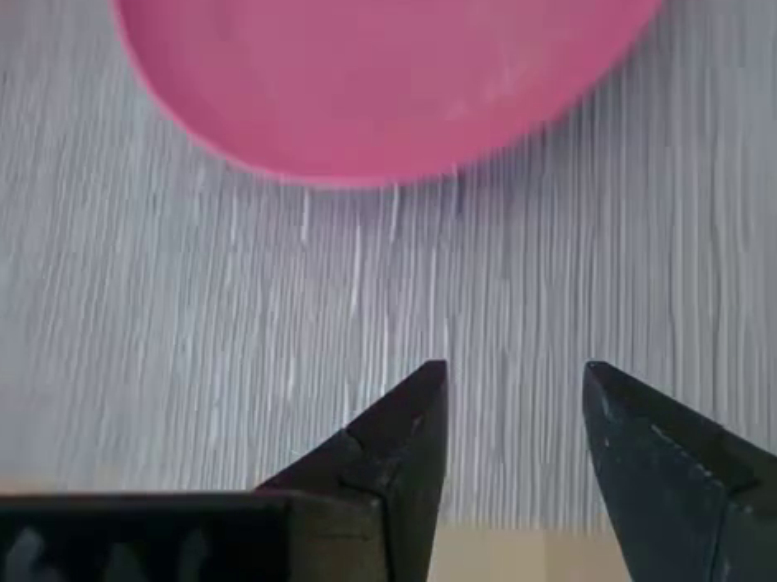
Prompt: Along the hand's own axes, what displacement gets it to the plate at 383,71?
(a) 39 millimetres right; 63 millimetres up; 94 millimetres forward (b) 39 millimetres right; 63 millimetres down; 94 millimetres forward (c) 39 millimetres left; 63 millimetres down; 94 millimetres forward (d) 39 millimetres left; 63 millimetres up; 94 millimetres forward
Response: (d)

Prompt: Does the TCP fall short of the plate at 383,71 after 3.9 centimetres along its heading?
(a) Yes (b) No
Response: (a)

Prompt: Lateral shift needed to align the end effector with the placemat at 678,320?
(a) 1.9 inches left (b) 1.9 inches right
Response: (b)

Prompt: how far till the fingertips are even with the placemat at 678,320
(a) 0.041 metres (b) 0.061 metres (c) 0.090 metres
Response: (a)

